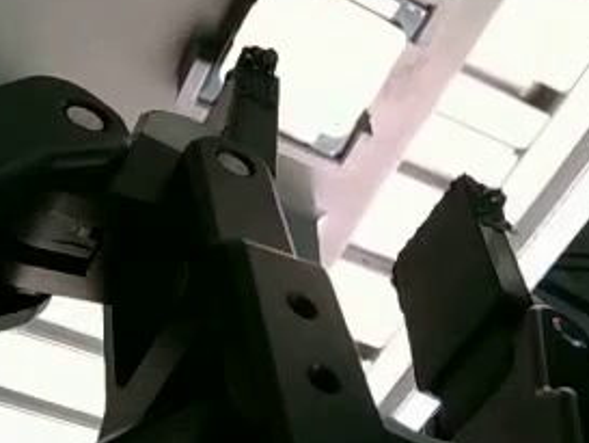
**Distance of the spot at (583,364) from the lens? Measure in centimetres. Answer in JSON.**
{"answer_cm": 11.6}

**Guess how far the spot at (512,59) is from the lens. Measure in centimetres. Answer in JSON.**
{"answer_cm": 26.7}

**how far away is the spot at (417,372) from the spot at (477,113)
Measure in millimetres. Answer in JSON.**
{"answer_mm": 155}

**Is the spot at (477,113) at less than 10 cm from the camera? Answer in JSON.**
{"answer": false}

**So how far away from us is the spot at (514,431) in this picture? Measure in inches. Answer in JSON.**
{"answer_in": 4.3}

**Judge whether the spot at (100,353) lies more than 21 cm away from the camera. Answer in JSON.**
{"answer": true}

